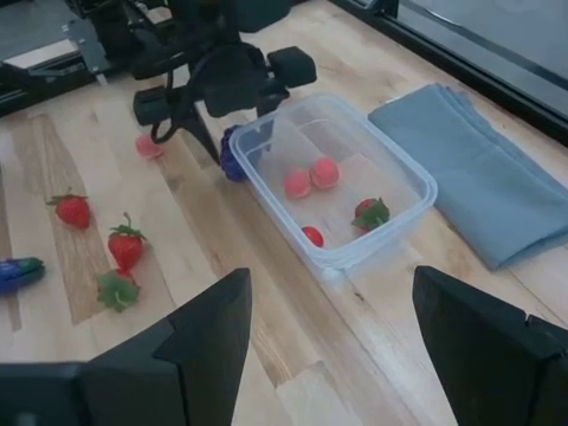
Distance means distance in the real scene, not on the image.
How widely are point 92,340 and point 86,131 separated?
0.312 meters

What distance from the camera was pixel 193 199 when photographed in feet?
1.436

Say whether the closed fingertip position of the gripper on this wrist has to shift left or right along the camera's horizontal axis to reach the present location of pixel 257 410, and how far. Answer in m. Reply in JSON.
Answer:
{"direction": "left", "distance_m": 0.035}

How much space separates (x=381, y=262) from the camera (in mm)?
359

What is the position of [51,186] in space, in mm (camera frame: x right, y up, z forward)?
(-284, 33, 479)

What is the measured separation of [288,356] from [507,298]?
19.4 cm

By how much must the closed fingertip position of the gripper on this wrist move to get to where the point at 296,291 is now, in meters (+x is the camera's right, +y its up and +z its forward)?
(-0.003, -0.053, 0.244)

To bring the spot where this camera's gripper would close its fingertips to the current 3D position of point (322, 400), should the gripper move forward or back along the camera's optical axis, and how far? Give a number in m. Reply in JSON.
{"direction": "forward", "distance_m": 0.185}

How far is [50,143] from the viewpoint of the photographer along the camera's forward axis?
53.1 centimetres

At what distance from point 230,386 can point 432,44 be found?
23.15 inches

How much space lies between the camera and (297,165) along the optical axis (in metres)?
0.451

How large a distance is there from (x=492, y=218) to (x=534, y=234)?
0.121ft

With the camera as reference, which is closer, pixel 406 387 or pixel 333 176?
pixel 406 387

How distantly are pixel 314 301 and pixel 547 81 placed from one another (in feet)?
7.496

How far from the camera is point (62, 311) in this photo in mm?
370

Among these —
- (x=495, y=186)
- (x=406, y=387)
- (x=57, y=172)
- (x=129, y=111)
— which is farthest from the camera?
(x=129, y=111)

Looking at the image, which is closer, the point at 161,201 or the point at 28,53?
the point at 161,201

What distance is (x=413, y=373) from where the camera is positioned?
0.297 meters

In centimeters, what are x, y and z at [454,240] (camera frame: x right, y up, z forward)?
(16.5, -2.7, 36.4)

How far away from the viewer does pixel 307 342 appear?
323 millimetres

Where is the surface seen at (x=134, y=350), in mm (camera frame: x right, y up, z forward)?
(-24, -22, 62)

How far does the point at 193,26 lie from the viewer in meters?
0.339

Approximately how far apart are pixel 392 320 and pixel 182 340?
0.290 m

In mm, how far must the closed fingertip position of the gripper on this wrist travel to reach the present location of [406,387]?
230

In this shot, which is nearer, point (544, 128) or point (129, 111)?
point (544, 128)

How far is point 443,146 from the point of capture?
1.395 ft

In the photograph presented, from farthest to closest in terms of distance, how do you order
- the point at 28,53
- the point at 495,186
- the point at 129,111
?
the point at 28,53 > the point at 129,111 > the point at 495,186
